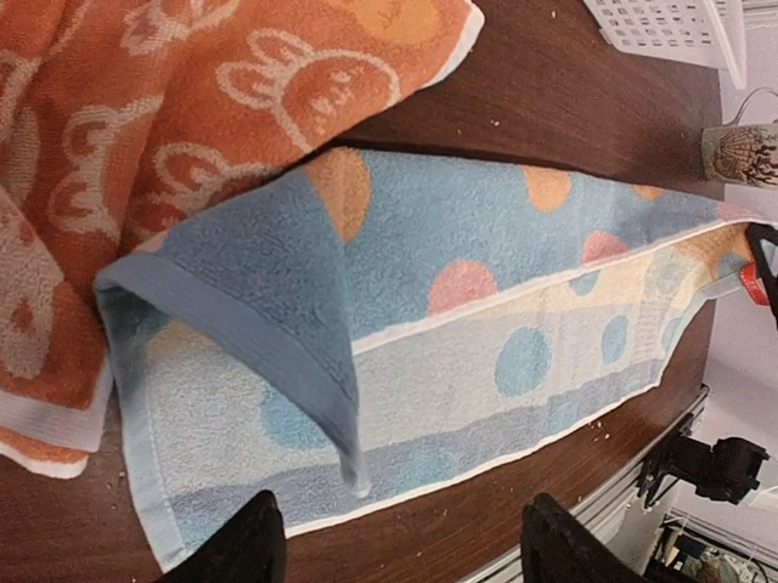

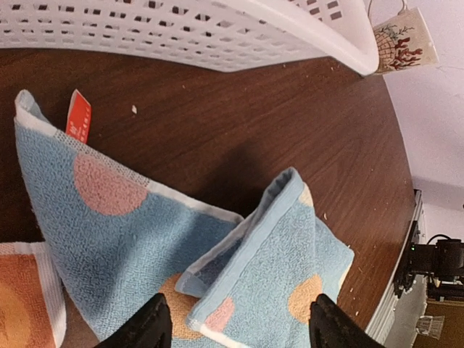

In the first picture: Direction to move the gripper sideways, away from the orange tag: left.
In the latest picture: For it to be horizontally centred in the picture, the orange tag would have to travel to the right.
